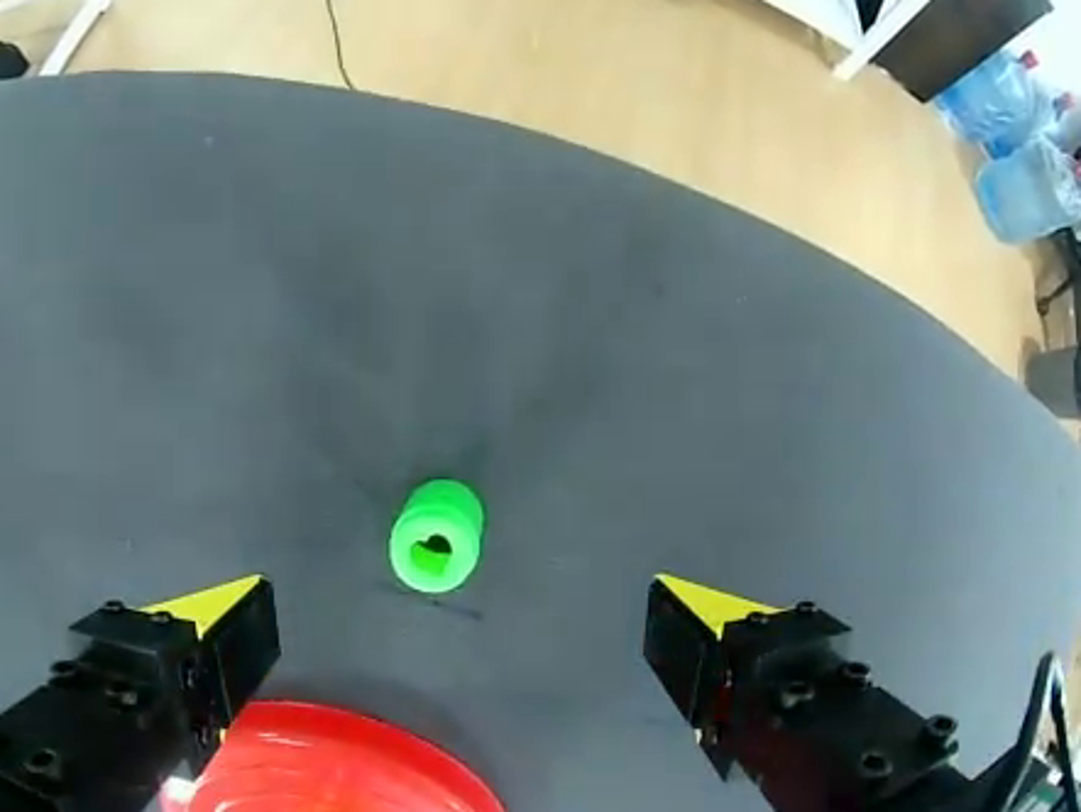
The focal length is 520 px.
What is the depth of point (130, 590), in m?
0.178
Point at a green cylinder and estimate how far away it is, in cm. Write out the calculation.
Location: (436, 541)
Edges: (392, 536), (480, 536)
Size in pixels = 480 - 392 = 88 px
Physical size ≈ 2.3 cm
Depth = focal length * physical size / size in pixels = 520 * 2.3 / 88 = 13.6 cm
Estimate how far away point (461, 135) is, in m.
0.185
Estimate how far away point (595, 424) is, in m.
0.182
